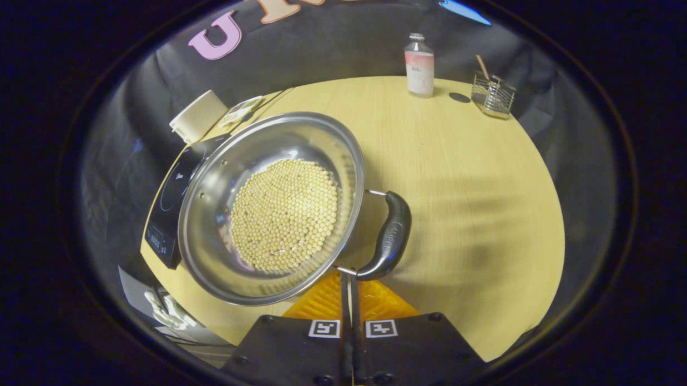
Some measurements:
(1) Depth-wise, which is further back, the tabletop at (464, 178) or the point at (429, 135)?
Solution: point at (429, 135)
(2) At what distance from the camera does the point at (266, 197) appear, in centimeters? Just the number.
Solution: 25.1
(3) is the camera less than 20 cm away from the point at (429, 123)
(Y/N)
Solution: N
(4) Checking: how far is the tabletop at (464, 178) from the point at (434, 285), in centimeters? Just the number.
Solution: 16.6
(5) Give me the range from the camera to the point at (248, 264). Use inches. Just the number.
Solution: 7.9
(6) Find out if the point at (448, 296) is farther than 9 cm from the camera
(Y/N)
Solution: Y
